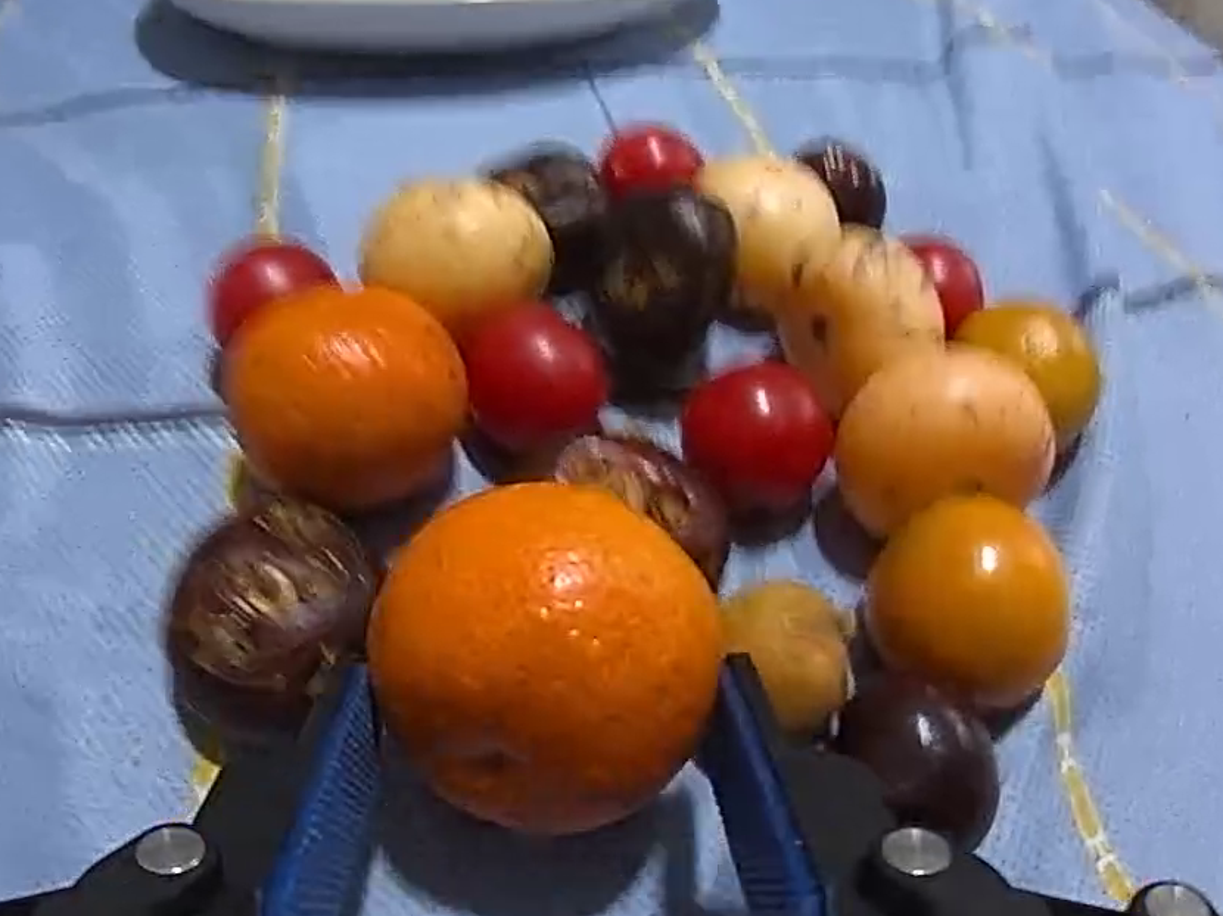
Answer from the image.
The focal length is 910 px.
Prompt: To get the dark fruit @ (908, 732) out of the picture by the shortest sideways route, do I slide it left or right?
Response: right

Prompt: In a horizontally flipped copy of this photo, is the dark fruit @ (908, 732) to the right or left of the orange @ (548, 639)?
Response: left

